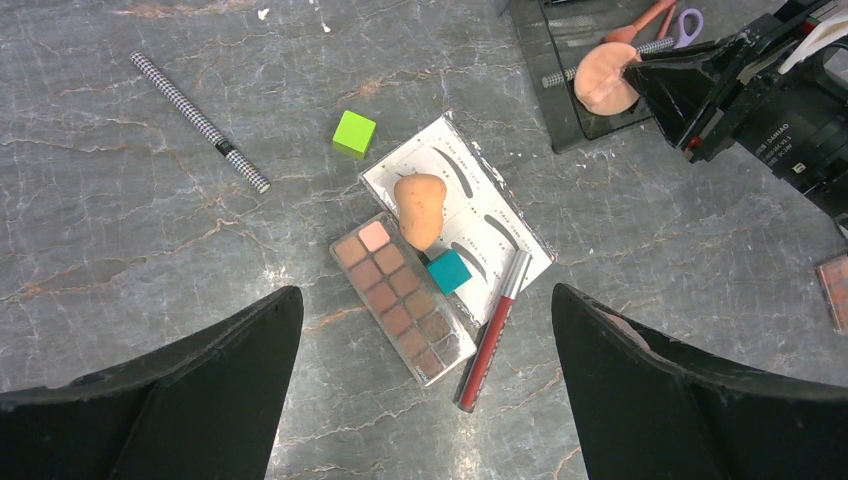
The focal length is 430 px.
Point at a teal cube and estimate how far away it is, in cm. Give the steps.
Pixel: (449, 270)
Edge pixels: (438, 256), (459, 286)
Span in pixels = √((459 - 438)² + (286 - 256)²) = 37 px
Real span ≈ 2.7 cm
Distance = focal length × real span / span in pixels = 430 × 2.7 / 37 = 31.4 cm
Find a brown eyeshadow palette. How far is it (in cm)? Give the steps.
Pixel: (378, 260)
Edge pixels: (357, 228), (450, 368)
Span in pixels = √((450 - 357)² + (368 - 228)²) = 168 px
Real span ≈ 12.8 cm
Distance = focal length × real span / span in pixels = 430 × 12.8 / 168 = 32.8 cm
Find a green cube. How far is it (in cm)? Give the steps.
Pixel: (354, 132)
Edge pixels: (345, 152), (361, 116)
Span in pixels = √((361 - 345)² + (152 - 116)²) = 39 px
Real span ≈ 2.8 cm
Distance = focal length × real span / span in pixels = 430 × 2.8 / 39 = 30.9 cm
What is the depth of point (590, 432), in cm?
11.4
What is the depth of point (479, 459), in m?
0.338
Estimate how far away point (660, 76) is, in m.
0.315
